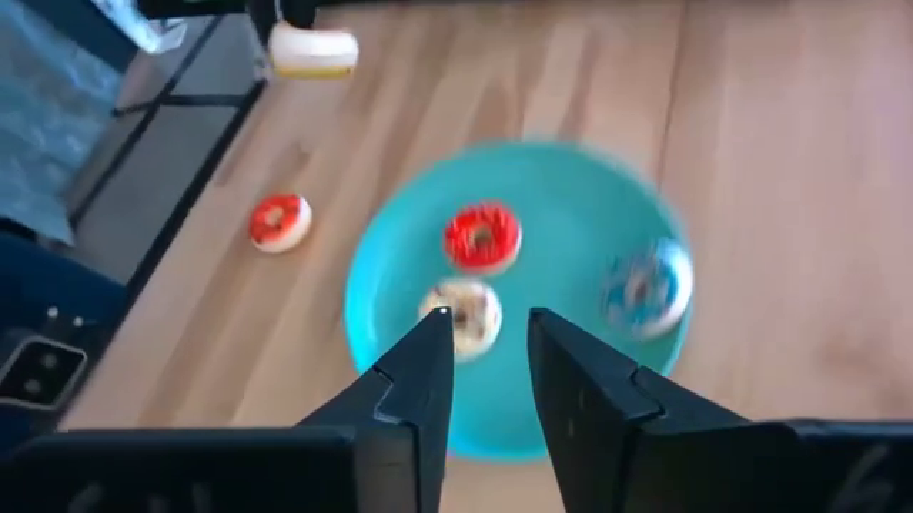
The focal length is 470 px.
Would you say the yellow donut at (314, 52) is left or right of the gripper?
To line up with the yellow donut at (314, 52), the gripper must shift left.
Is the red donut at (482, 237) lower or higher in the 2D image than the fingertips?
The red donut at (482, 237) is higher in the 2D image.
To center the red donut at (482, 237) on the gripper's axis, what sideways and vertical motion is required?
The in-plane displacement from the gripper axis to the red donut at (482, 237) amounts to 0.3 in to the right and 1.4 in down.
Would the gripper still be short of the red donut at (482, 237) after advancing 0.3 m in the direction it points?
No
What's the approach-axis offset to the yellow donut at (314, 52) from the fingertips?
The remaining forward travel before the fingers are even with the yellow donut at (314, 52) is 4.6 in.
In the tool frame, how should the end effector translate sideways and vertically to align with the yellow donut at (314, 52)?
Aligning the claw with the yellow donut at (314, 52) in gripper coordinates takes 2.7 in to the left and 2.7 in up.
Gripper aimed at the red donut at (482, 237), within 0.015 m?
No
